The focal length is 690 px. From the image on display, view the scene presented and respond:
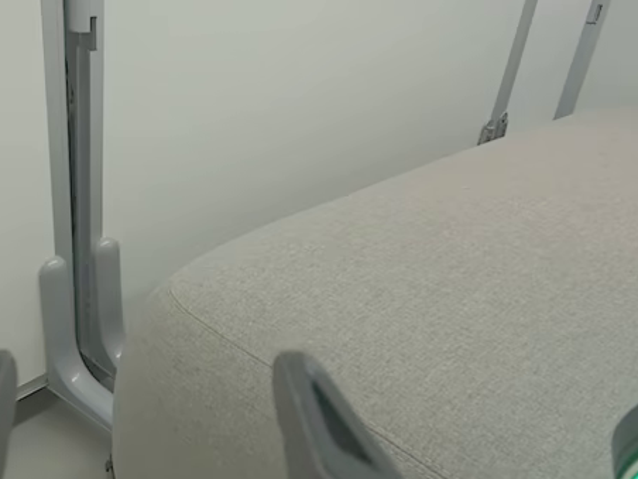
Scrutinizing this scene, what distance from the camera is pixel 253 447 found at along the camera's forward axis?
18.67 inches

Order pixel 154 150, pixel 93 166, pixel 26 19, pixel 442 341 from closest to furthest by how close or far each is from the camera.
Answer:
1. pixel 442 341
2. pixel 26 19
3. pixel 93 166
4. pixel 154 150

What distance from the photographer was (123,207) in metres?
0.825

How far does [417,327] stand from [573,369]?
3.95 inches

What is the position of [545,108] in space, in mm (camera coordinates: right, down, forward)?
(460, -267, 1602)

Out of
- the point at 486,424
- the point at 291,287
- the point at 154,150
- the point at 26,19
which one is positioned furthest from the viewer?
the point at 154,150

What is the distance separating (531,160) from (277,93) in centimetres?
33.6

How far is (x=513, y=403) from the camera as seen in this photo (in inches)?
17.57

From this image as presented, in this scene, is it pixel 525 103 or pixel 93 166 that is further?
pixel 525 103

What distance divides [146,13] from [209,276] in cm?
34.1

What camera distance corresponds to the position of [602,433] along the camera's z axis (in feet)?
1.407

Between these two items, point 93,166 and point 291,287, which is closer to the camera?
point 291,287

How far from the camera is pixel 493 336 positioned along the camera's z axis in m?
0.499

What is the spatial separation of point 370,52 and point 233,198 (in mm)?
325

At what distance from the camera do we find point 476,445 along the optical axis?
1.383 ft

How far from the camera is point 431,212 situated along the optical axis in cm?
68.6

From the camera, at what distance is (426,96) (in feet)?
4.360

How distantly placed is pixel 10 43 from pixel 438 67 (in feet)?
2.797

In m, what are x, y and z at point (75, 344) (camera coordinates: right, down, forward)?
(-0.304, 0.130, 0.827)

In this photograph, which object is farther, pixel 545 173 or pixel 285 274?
pixel 545 173

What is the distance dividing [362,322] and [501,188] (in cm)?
30.7

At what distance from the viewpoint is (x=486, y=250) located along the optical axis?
0.611m

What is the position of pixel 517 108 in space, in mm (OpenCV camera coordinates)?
(411, -274, 1628)
